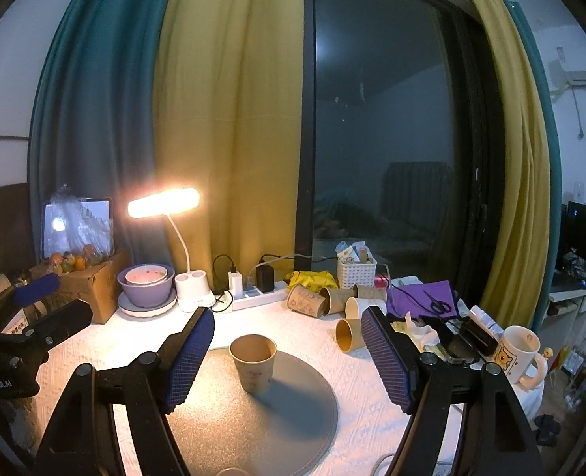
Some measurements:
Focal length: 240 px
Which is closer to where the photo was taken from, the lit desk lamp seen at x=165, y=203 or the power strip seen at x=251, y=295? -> lit desk lamp
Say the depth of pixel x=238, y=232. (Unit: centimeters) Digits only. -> 65.2
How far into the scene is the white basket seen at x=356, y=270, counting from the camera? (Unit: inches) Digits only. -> 25.0
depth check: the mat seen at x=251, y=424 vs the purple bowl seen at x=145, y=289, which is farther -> purple bowl
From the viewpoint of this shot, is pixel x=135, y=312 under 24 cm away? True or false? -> False
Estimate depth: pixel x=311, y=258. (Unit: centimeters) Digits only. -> 76.9
